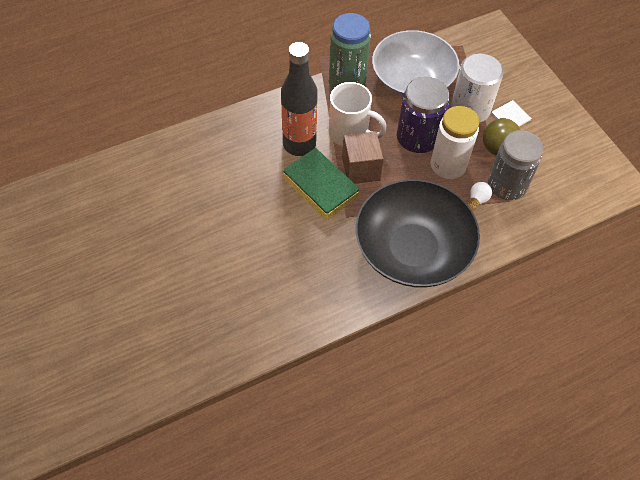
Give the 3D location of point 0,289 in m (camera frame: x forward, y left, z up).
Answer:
(1.184, 0.505, -0.078)

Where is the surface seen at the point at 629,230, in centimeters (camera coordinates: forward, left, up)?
(235.2, -97.1, 3.0)

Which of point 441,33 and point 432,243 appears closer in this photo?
point 432,243

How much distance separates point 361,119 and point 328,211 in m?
0.174

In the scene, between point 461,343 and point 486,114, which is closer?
point 486,114

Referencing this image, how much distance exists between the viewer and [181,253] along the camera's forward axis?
1.223m

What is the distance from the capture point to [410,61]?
143.9 centimetres

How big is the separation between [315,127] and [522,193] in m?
0.370

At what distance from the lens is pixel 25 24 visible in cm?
275.0

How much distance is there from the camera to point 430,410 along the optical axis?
2047mm

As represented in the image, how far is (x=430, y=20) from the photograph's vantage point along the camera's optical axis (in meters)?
2.802

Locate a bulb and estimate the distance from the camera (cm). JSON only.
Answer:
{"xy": [479, 194], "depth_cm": 125.5}

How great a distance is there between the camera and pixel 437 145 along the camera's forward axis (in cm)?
125.5

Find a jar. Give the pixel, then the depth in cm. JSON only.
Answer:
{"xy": [515, 165], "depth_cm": 120.4}

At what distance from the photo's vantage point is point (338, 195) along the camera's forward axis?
49.30 inches

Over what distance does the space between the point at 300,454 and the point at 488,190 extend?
102.7cm

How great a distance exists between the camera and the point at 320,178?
1269 millimetres

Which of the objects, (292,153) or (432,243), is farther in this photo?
(292,153)

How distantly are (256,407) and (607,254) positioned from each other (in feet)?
3.823
